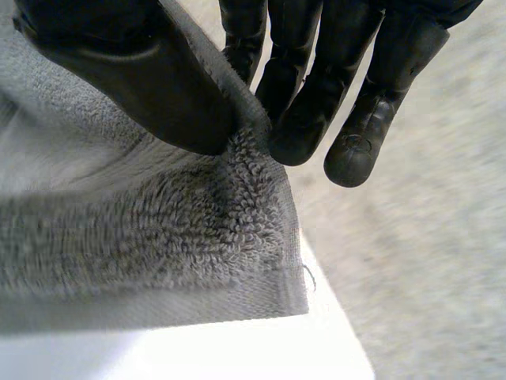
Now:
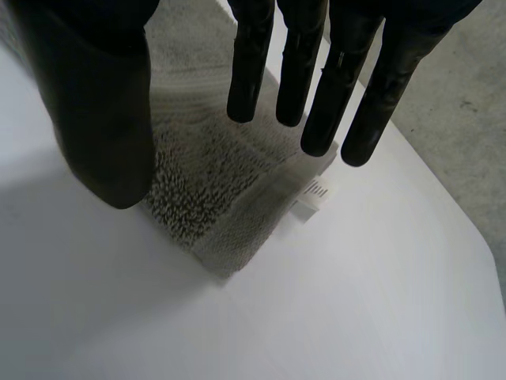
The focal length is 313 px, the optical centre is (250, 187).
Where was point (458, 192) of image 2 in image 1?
[358, 330]
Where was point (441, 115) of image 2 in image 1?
[350, 263]
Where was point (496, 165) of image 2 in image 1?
[387, 315]
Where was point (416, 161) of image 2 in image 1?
[324, 299]
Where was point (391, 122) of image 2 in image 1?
hidden
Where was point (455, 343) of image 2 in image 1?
out of view
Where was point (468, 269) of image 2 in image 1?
out of view
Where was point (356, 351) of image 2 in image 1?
out of view
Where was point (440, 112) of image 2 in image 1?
[350, 260]
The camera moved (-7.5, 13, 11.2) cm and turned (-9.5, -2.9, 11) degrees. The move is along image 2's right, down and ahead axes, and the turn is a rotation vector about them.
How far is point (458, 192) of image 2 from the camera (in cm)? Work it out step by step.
Match in image 1: (358, 330)
Lens distortion: small
Corrected for the turn = (358, 330) rotated by (9.5, 2.9, -11) degrees = (389, 250)
Disparity in x = 389 - 458 = -69 px
Pixels from centre = 389 - 250 = 139 px
Depth = (focal length * move right - pixels from centre * move ahead) / disparity = (313 * (-7.5) - 139 * 11.2) / (-69) = (-2347.5 - 1556.8) / (-69) = -3904.3 / (-69) = 56.6 cm
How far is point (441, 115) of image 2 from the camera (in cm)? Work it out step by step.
Match in image 1: (350, 263)
Lens distortion: small
Corrected for the turn = (350, 263) rotated by (9.5, 2.9, -11) degrees = (373, 189)
Disparity in y = 189 - 115 = 74 px
Pixels from centre = 189 - 187 = 2 px
Depth = (focal length * move down - pixels from centre * move ahead) / disparity = (313 * 13 - 2 * 11.2) / 74 = (4069 - 22.4) / 74 = 4046.6 / 74 = 54.7 cm
